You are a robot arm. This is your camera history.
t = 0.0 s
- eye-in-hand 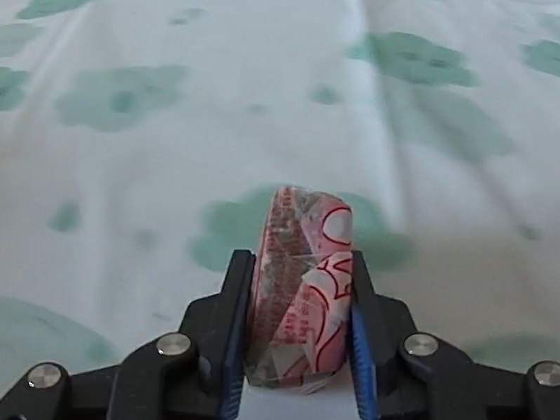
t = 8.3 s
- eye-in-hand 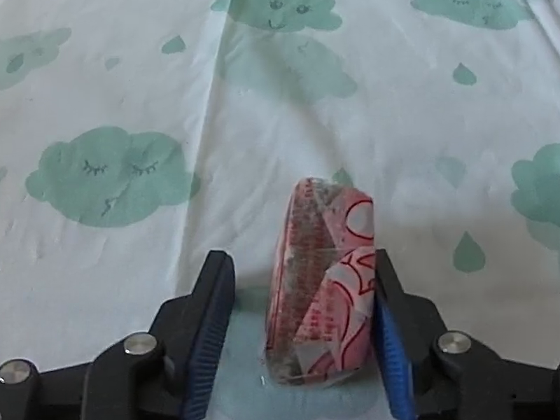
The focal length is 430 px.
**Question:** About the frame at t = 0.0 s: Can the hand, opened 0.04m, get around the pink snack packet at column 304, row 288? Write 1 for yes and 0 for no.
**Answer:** 1

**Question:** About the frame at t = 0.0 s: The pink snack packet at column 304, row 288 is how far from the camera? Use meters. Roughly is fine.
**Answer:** 0.09m.

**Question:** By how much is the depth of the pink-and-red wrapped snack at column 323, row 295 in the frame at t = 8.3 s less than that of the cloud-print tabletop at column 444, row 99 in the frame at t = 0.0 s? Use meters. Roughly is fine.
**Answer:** 0.10m.

